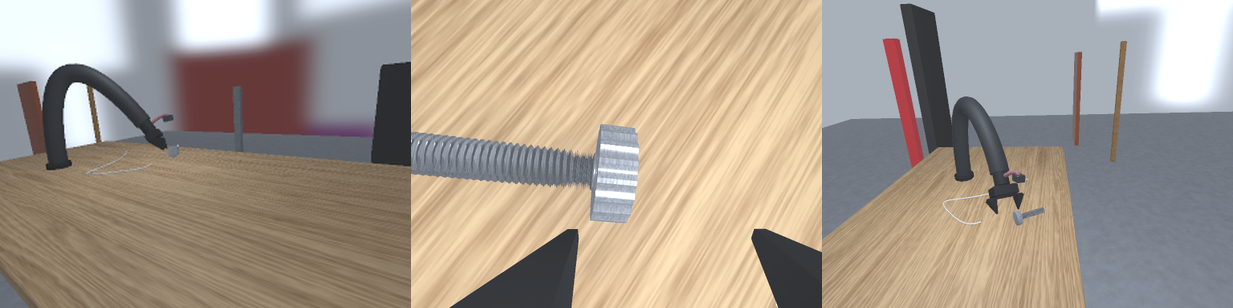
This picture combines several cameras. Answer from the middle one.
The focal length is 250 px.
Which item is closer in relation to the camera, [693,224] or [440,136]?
[440,136]

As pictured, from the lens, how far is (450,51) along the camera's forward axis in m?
0.15

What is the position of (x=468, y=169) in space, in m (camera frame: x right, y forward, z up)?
(-0.065, 0.111, -0.007)

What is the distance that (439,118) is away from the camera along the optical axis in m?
0.14

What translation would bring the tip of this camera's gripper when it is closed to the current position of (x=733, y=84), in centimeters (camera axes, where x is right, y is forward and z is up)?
(5.9, 6.3, 8.2)

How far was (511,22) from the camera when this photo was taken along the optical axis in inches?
6.13

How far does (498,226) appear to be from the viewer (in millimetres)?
138

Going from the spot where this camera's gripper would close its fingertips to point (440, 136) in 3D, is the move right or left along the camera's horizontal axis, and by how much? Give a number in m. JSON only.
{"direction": "left", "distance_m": 0.104}

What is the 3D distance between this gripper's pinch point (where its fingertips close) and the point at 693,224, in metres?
0.05

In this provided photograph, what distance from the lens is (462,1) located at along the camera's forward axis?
15.3cm

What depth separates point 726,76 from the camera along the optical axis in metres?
0.17

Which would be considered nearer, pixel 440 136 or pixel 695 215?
pixel 440 136

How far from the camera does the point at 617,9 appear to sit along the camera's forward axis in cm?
16.7

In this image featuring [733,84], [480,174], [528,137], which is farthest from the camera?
[733,84]

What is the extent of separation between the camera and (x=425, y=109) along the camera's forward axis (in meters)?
0.14

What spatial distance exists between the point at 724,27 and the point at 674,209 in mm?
132

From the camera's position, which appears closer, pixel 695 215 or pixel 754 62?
pixel 695 215

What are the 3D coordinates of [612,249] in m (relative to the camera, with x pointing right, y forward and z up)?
(-0.002, 0.144, -0.055)

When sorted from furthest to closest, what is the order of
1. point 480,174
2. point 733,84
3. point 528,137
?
1. point 733,84
2. point 528,137
3. point 480,174

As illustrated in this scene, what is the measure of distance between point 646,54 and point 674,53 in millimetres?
20

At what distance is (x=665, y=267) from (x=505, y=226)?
94 mm

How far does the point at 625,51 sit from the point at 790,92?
0.394ft

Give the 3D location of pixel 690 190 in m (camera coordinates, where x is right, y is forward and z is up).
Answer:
(0.046, 0.156, -0.023)

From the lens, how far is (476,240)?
13.5 cm

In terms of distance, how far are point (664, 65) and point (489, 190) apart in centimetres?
13.2

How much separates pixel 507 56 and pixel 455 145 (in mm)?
69
